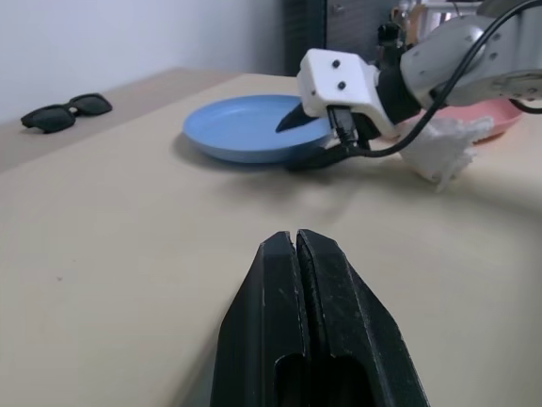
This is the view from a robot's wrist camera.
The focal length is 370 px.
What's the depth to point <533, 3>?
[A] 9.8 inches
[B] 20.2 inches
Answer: A
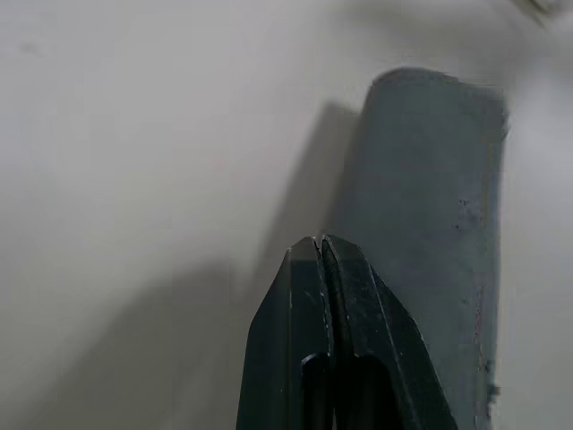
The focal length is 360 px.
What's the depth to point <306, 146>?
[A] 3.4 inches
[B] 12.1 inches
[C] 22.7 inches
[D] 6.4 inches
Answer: D
